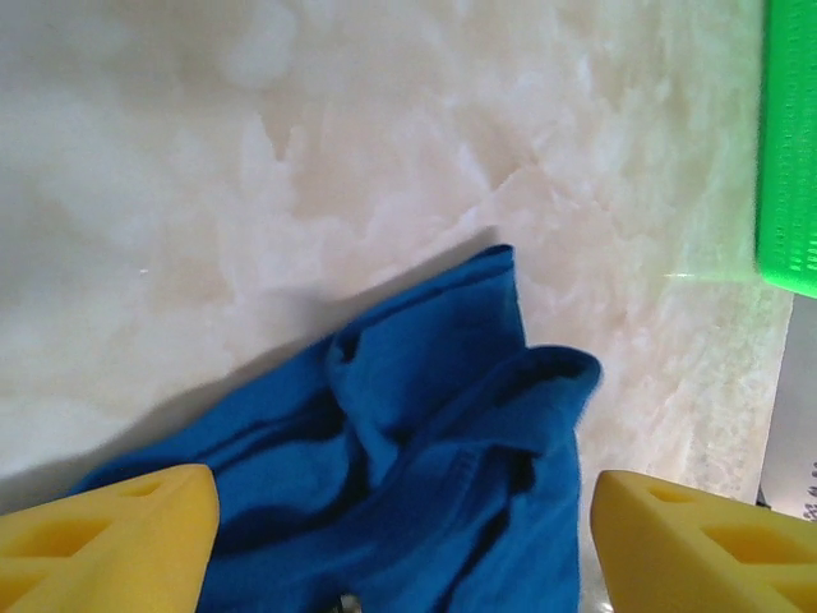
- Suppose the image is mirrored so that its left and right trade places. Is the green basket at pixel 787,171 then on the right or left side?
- left
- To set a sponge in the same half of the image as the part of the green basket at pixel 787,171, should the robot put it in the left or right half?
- right
